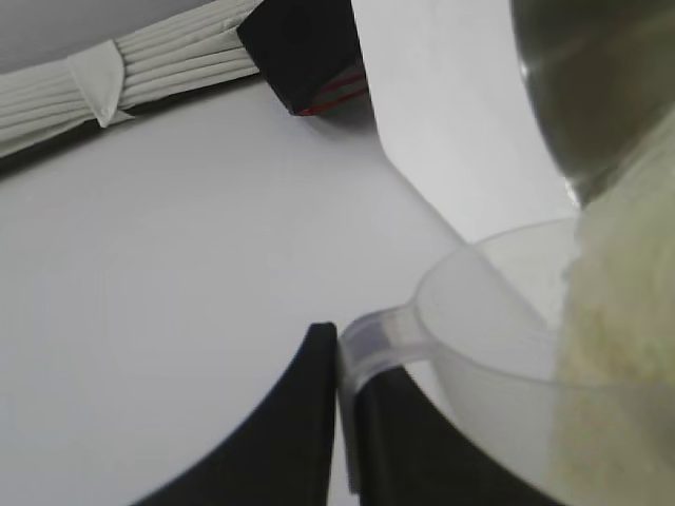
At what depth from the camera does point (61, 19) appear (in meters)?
0.837

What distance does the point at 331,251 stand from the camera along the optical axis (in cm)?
59.3

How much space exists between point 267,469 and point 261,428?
0.041 ft

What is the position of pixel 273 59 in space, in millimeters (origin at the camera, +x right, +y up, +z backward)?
(-93, 235, -717)

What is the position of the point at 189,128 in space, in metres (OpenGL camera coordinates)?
(-0.216, 0.154, -0.761)

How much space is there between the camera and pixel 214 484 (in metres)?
0.064

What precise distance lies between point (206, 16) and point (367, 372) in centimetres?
84.8

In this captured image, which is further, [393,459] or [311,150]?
[311,150]

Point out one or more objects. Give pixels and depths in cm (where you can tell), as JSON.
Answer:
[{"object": "folded white cloth band", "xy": [128, 74]}, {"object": "scoop handle", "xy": [374, 337]}, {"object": "dark box", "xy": [307, 54], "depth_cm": 66.8}, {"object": "cup", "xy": [506, 317]}]

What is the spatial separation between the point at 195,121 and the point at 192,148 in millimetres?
56

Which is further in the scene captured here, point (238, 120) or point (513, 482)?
point (238, 120)

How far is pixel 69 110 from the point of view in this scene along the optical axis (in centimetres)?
77.3

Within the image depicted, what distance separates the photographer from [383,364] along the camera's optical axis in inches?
3.90

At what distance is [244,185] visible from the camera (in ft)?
2.221

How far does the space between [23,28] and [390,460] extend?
3.156ft

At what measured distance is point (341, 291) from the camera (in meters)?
0.557

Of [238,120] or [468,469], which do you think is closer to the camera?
[468,469]

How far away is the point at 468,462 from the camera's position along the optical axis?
7.0 centimetres
